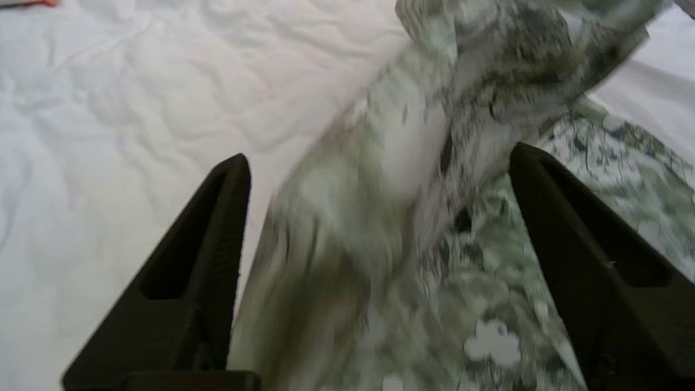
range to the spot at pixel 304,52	56.6 cm.
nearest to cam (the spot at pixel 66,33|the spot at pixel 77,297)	The spot at pixel 77,297.
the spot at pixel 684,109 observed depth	53.5 cm.
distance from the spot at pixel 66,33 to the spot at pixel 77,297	35.8 cm.
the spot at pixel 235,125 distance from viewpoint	51.7 cm.
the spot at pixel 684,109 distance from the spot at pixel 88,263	71.8 cm.
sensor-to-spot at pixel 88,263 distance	46.4 cm.
